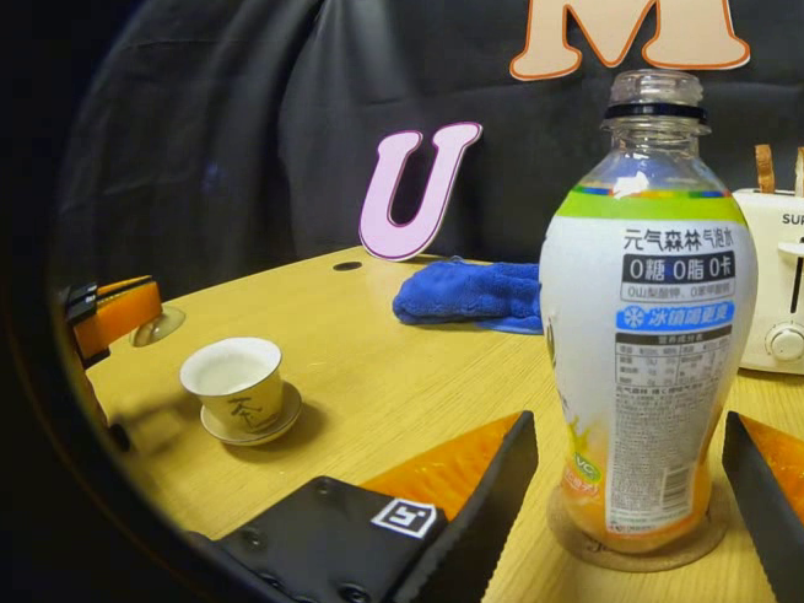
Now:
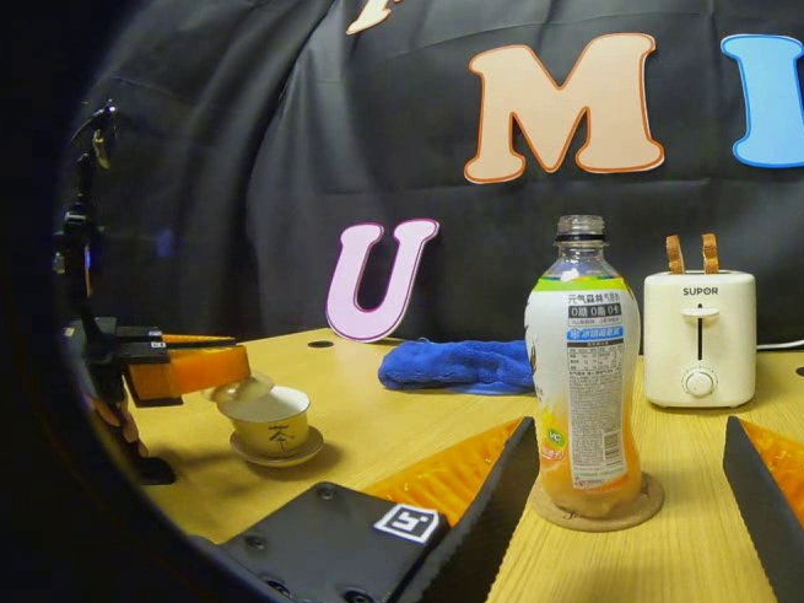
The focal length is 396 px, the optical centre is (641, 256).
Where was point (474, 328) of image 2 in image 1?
[516, 243]
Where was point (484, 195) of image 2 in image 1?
[532, 94]
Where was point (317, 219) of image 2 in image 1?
[352, 131]
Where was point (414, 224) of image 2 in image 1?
[454, 128]
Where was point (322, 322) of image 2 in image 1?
[354, 240]
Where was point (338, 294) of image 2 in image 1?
[371, 208]
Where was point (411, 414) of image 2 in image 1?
[424, 359]
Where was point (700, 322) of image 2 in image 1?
[800, 262]
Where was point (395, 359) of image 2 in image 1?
[414, 286]
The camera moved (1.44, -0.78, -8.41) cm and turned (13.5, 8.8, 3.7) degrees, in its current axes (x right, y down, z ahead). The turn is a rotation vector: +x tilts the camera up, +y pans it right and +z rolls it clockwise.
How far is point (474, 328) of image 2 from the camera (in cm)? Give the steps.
Match in image 1: (516, 243)
Lens distortion: too large to triangulate
Estimated depth ≈ 59.0 cm
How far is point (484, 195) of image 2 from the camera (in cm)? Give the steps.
Match in image 1: (532, 94)
Lens distortion: too large to triangulate
Estimated depth ≈ 58.3 cm
